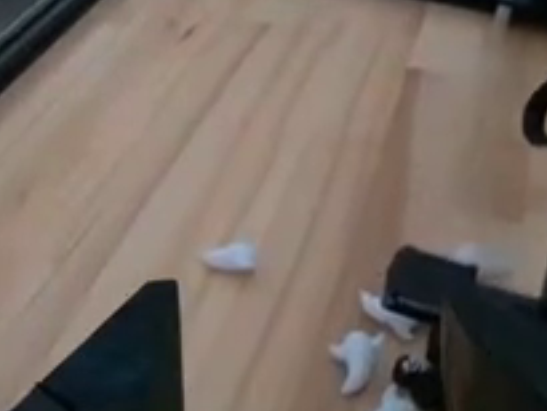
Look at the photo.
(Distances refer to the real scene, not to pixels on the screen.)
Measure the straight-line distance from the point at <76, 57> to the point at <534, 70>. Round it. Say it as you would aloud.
thirty-four centimetres
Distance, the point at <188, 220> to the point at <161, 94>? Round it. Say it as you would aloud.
thirteen centimetres
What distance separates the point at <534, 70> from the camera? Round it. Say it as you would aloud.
sixty-five centimetres
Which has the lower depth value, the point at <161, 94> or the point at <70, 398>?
the point at <70, 398>
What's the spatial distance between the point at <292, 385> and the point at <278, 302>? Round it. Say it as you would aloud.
five centimetres
